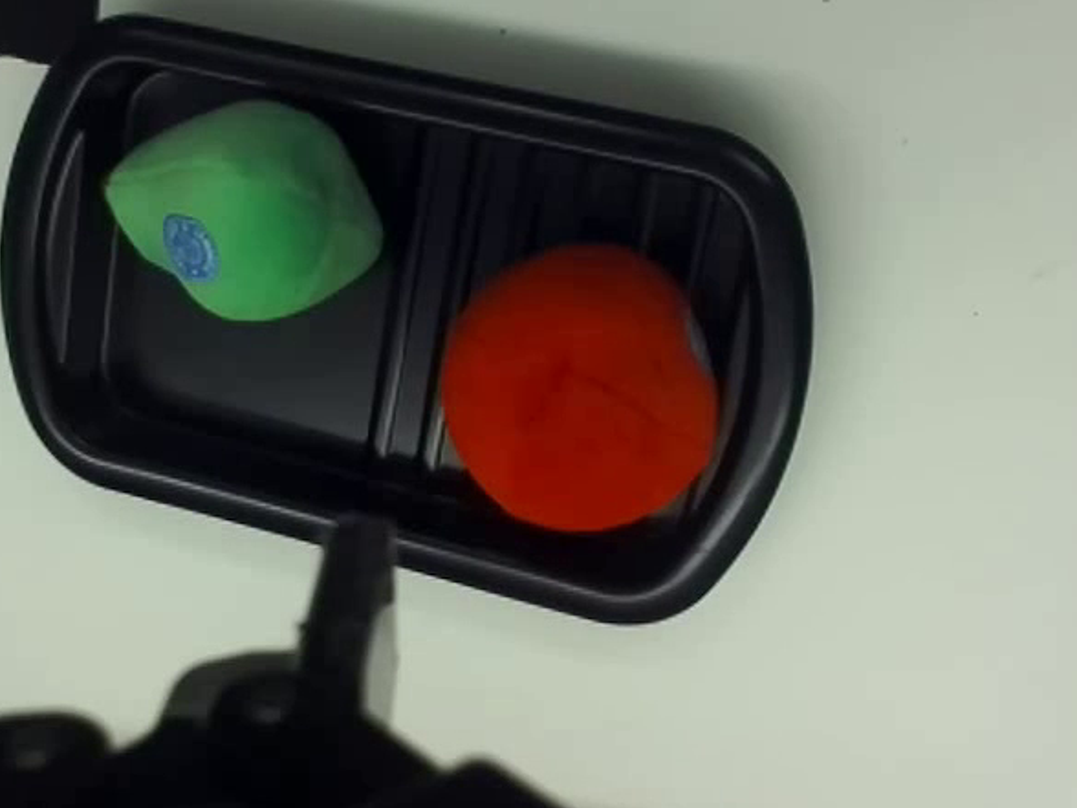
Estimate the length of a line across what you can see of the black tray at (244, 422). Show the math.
Real span: about 25.4 cm
Edge pixels: (3, 240), (801, 405)
Span in pixels = sqrt((801 - 3)^2 + (405 - 240)^2) = 815 px
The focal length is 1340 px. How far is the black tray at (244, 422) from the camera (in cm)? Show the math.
Depth = focal length * real span / span in pixels = 1340 * 25.4 / 815 = 41.8 cm
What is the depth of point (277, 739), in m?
0.110
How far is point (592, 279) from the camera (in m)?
0.359
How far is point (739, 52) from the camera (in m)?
0.390
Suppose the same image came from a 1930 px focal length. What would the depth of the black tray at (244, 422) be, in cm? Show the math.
Depth = focal length * real span / span in pixels = 1930 * 25.4 / 815 = 60.1 cm
